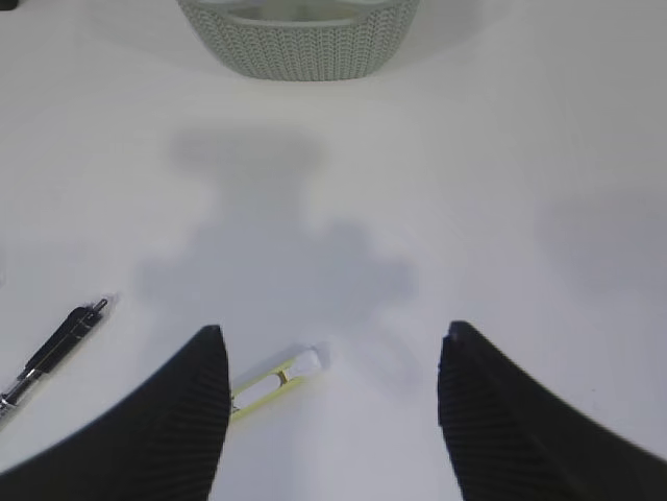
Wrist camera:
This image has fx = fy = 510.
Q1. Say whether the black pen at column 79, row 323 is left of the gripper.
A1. yep

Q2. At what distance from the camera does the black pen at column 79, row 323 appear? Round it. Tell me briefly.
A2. It's about 30 cm away.

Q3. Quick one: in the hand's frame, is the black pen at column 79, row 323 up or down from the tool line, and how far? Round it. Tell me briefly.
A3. The gripper should go 10 cm down.

